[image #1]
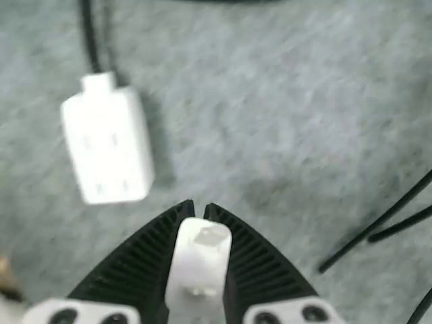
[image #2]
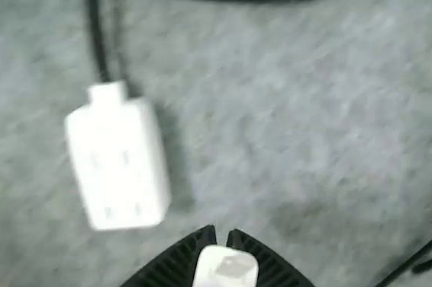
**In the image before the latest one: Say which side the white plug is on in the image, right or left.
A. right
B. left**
B

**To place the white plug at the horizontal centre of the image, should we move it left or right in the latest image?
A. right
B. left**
A

